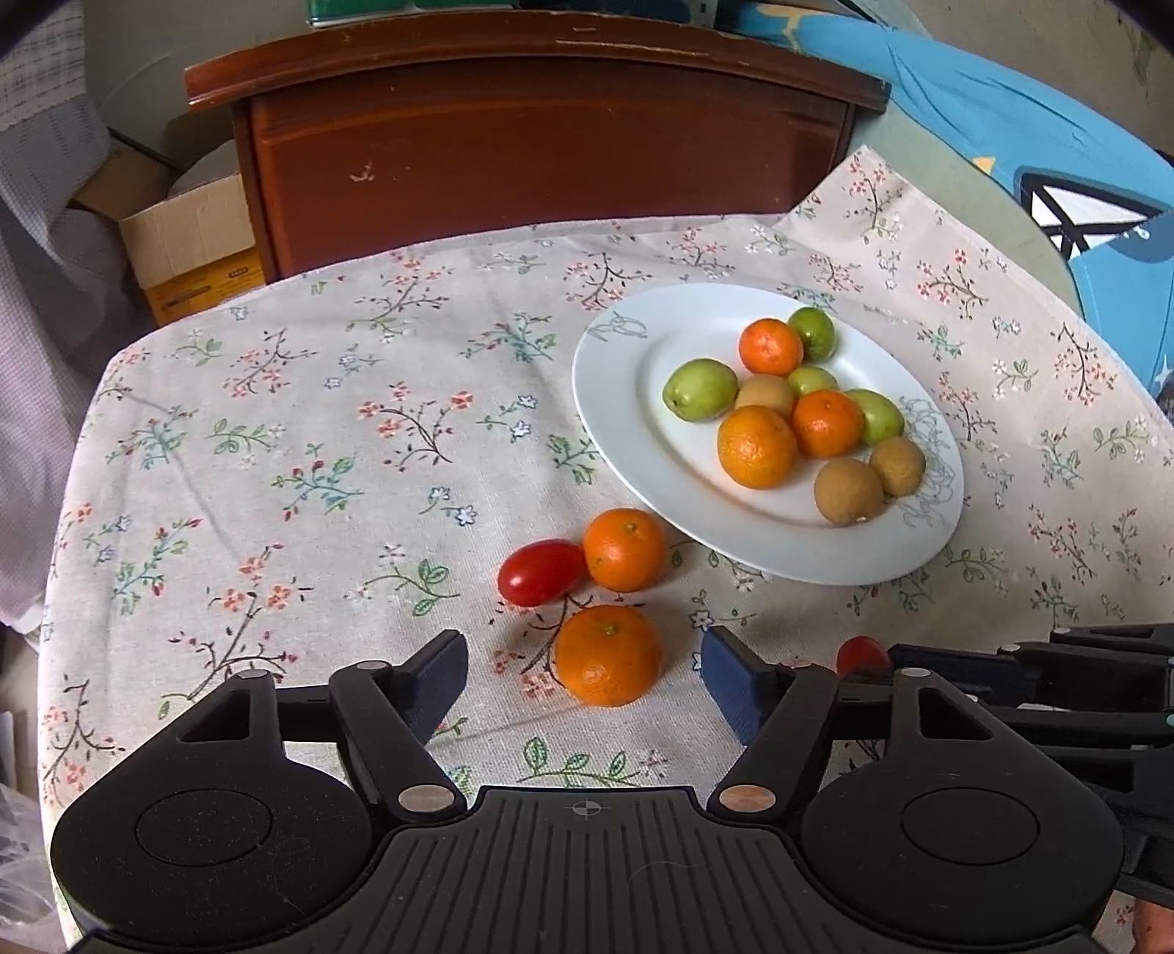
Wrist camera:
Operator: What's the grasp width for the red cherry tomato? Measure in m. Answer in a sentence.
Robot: The red cherry tomato is approximately 0.021 meters in width.
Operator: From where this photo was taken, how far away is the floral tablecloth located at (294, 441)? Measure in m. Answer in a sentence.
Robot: The camera is separated from the floral tablecloth by 0.225 meters.
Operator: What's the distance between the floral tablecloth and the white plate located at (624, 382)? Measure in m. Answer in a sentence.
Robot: The real-world distance between the floral tablecloth and the white plate is approximately 0.156 meters.
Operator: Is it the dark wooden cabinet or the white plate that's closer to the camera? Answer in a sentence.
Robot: Looking at the dark wooden cabinet and the white plate, what sits nearer the lens is the white plate.
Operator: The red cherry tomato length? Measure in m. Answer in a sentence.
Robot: In the real world, the longest dimension of the red cherry tomato is about 0.031 meters.
